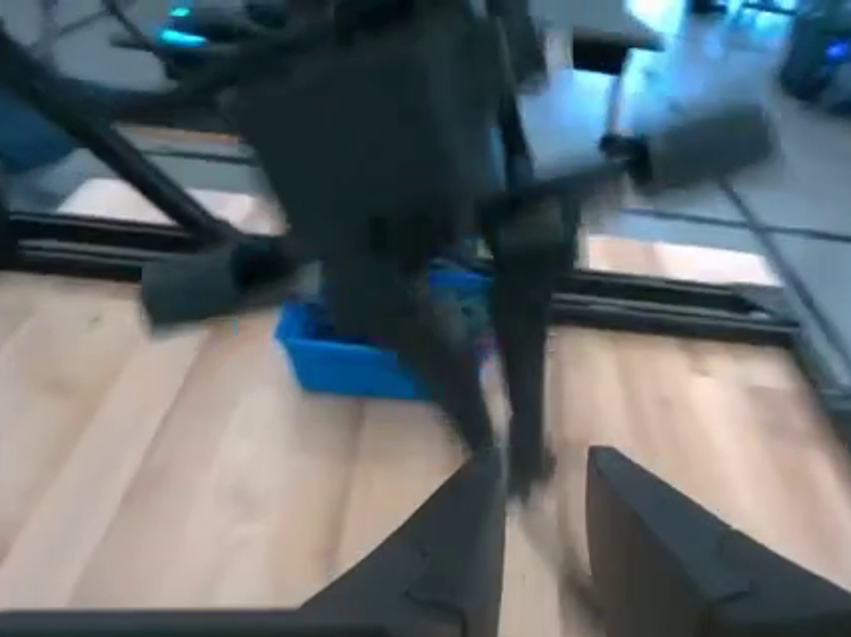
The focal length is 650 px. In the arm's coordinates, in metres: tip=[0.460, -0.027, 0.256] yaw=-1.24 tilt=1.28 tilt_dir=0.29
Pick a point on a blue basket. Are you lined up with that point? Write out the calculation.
Blue basket: at (340, 368)
Going straight down, the gripper lands: below the image
Offset right in the image ≈ -0.090 m
Offset up in the image ≈ 0.295 m
Image right, in the arm's axes = (cos(yaw), sin(yaw)) = (cos(-1.24), sin(-1.24)) = (0.325, -0.946)
Image up, in the arm's axes = (-sin(yaw), cos(yaw)) = (0.946, 0.325)
Move = offset right × image right + offset up × image up = -0.090 × (0.325, -0.946) + 0.295 × (0.946, 0.325) = (0.250, 0.181) m
Target = tip + move = (0.460, -0.027) + (0.250, 0.181) = (0.710, 0.154) m
Distance to move = √(0.250² + 0.181²) = 0.309 m
Lined up (within 0.02 m)? 0.309 ≥ 0.02, so no
